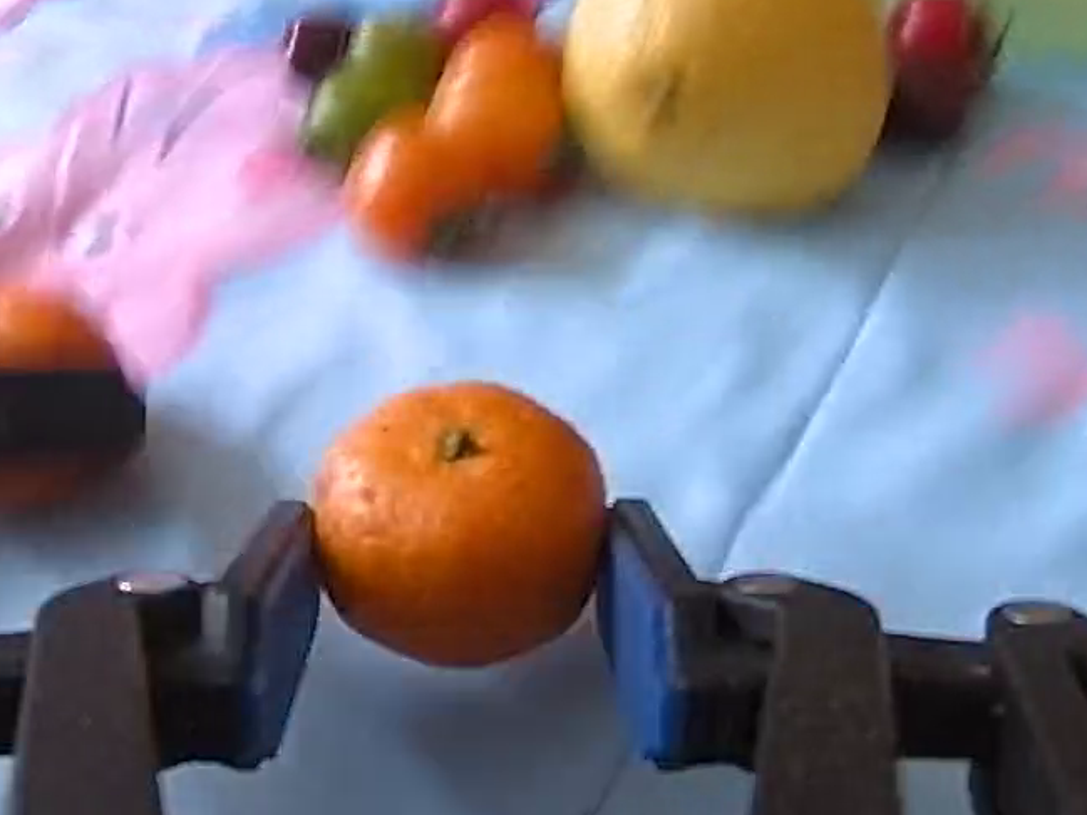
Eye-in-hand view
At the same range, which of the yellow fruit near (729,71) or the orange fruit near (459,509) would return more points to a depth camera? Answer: the yellow fruit
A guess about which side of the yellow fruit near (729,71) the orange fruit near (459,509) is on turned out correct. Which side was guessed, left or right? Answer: left
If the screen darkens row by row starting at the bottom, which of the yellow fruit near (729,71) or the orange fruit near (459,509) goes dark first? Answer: the orange fruit
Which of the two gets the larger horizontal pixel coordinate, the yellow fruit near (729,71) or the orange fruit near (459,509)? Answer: the yellow fruit
